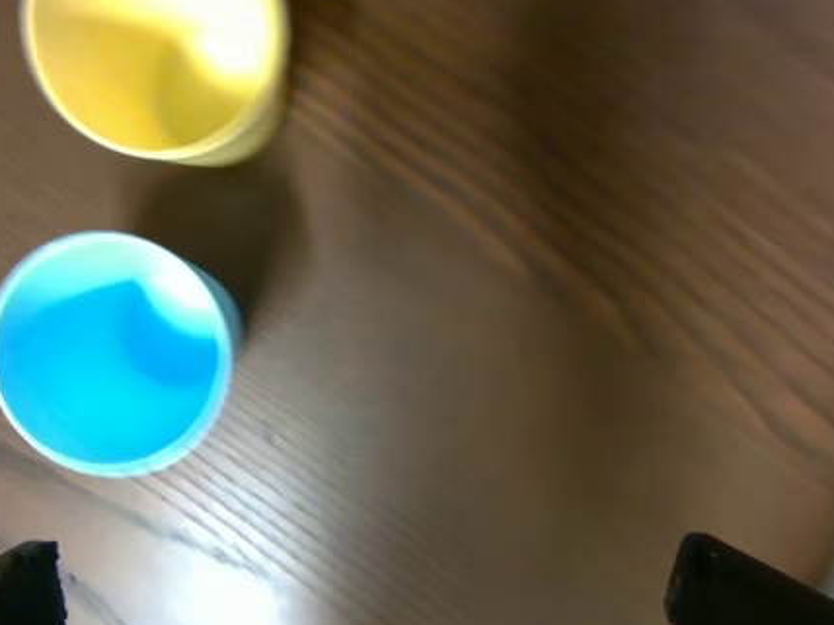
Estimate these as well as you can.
Q1. Measuring the light blue cup @ <112, 328>'s sideways offset from the gripper along the camera's right-to-left axis, is it negative or positive?
A1. Positive.

Q2. Swinging the camera to the left, is the yellow cup @ <156, 65> lost from view earlier or later than the middle of the current shot?
A2. Later.

